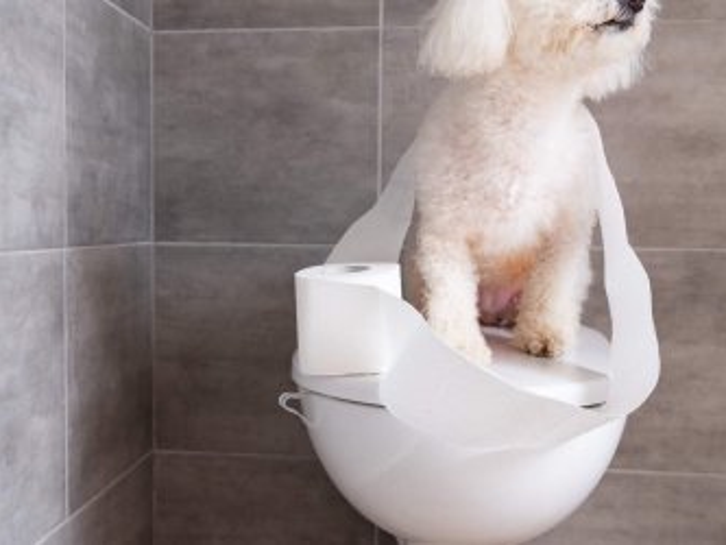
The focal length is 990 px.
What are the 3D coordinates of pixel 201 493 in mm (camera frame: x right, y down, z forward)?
(-290, 398, 1760)

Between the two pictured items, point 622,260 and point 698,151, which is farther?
point 698,151

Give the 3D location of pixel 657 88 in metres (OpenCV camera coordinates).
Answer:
(0.48, -0.30, 1.68)

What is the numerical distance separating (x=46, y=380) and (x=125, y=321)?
35 centimetres

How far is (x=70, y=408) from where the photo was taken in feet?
4.35

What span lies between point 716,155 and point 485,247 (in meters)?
0.63

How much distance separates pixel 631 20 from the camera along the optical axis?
3.73 ft

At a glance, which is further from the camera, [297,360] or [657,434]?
[657,434]

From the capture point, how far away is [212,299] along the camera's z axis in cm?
173

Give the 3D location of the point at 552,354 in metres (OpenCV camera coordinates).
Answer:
(0.24, 0.10, 1.27)

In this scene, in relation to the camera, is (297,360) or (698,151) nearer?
(297,360)

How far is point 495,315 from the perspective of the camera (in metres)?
1.44

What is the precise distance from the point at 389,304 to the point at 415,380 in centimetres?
10

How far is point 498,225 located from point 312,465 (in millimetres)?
707

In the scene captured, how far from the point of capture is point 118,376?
1.55m

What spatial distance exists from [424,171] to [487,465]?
389 mm

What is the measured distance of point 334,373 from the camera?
1.16 m

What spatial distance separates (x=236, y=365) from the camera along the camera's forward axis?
5.70 ft

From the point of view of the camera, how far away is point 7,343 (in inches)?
44.0

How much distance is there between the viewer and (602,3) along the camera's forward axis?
1.12 meters

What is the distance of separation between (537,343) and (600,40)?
376mm
